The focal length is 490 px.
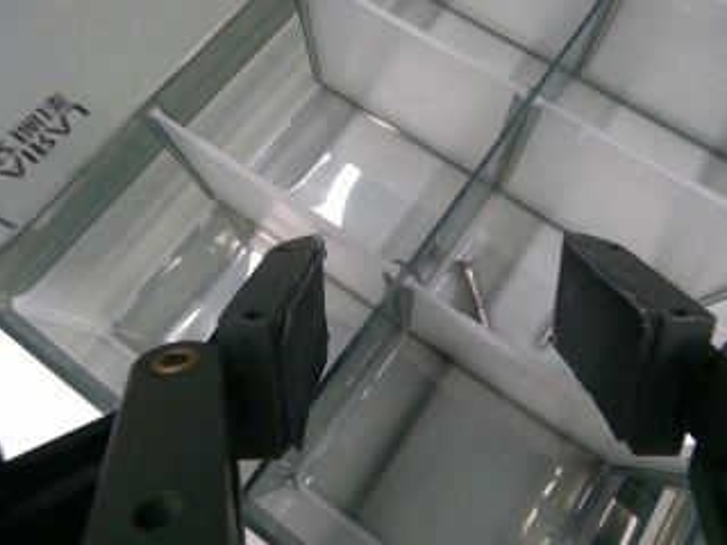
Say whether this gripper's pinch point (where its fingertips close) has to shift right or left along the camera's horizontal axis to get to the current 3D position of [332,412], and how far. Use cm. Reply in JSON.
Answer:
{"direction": "left", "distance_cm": 2.7}

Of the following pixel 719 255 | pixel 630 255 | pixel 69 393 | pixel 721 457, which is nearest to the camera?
pixel 721 457

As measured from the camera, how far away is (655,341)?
0.209 feet

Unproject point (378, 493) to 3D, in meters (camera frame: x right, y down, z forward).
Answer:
(0.004, 0.053, 0.117)

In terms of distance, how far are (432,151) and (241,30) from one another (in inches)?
2.35

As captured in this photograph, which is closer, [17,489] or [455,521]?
[17,489]

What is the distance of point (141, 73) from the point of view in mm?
160

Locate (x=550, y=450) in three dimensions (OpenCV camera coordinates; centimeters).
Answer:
(4.6, 4.4, 11.7)

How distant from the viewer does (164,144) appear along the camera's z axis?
0.114m

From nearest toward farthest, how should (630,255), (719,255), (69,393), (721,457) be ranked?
(721,457) < (630,255) < (719,255) < (69,393)

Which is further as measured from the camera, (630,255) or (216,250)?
(216,250)

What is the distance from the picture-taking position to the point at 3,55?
0.537 ft

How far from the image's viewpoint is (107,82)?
0.450ft

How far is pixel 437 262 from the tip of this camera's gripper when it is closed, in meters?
0.020

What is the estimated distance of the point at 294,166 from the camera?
14.6 centimetres

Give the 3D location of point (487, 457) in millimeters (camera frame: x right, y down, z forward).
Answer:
(30, 45, 118)

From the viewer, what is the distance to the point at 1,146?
134mm

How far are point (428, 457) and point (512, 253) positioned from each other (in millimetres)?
58

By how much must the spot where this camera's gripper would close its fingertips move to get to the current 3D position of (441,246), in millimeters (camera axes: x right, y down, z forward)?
(-1, -14, 9)

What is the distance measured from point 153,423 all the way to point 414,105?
0.104 metres

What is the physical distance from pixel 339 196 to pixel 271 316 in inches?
3.15

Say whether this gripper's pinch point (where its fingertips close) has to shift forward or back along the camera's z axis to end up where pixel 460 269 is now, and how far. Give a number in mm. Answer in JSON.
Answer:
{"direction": "forward", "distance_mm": 20}

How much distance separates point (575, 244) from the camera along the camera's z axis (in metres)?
0.085

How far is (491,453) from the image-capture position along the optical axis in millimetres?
118

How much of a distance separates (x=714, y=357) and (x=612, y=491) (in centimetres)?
6.7

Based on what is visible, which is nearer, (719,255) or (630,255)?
(630,255)

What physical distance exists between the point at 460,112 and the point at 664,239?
0.058 meters
